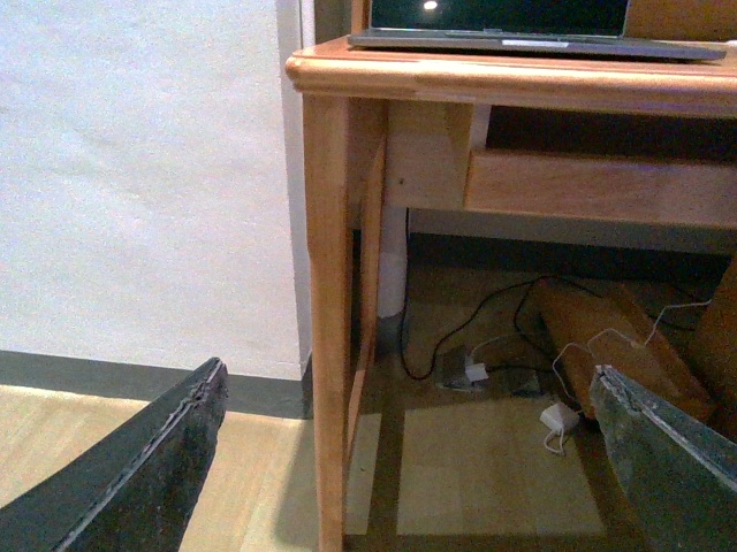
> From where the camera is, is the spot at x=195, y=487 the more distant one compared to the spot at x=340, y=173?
no
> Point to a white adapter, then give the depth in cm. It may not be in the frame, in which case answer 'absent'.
x=561, y=415, 95 centimetres
